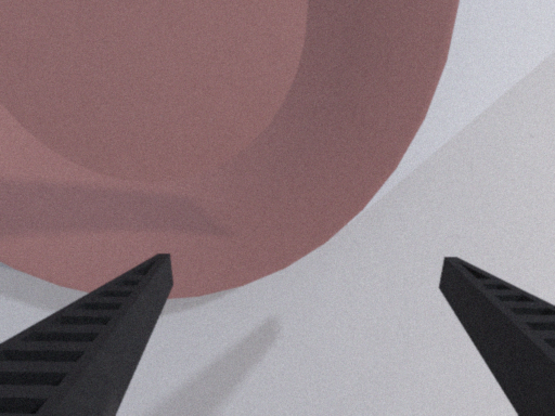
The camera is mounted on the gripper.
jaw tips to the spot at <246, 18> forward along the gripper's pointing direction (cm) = 5.2
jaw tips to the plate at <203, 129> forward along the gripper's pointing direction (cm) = 5.1
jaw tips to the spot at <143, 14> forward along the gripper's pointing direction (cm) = 5.3
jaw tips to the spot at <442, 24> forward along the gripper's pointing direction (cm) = 3.3
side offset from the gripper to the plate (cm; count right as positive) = -4.8
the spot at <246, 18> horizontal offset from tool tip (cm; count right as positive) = -2.5
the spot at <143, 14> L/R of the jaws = left
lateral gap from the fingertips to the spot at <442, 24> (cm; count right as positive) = +5.2
